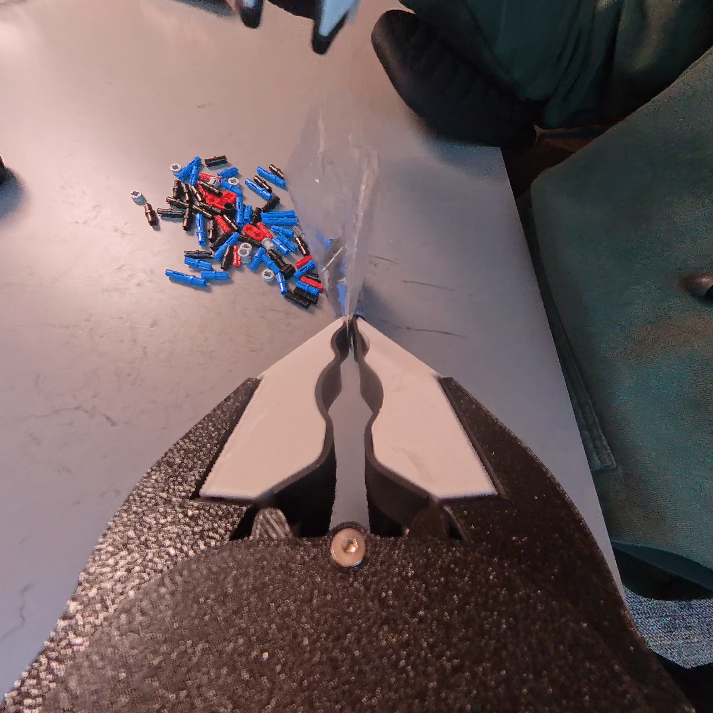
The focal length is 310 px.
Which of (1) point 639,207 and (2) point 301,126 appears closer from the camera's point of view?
(1) point 639,207

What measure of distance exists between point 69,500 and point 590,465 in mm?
281

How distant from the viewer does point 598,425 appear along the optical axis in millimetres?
189

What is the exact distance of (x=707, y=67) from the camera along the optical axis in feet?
0.567

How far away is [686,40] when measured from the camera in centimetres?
22.4

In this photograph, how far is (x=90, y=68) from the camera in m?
0.252

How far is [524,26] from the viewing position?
24.4cm

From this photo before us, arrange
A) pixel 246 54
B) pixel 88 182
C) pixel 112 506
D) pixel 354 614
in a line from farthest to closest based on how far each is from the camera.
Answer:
pixel 246 54 > pixel 88 182 > pixel 112 506 > pixel 354 614

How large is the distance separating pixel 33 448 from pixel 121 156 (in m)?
0.204

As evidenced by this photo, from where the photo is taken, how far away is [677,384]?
16.3 cm

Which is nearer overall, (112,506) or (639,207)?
(112,506)

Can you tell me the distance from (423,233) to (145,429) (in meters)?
0.221

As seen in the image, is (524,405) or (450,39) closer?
(524,405)

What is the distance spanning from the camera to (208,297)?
189 millimetres

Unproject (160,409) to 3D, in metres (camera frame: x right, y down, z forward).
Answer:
(-0.102, 0.027, 0.161)

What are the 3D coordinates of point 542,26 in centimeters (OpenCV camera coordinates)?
(15.1, -26.9, 24.5)

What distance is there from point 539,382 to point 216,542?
0.205 m

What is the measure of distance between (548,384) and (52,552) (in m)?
0.272

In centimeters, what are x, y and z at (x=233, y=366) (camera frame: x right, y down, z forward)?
(-7.0, 0.5, 17.5)

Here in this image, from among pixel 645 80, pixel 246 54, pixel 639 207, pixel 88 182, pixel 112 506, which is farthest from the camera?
pixel 246 54

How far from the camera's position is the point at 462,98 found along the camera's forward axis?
0.275 m

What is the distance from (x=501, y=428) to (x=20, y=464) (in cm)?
20.5

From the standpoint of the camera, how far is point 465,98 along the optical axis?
0.905ft
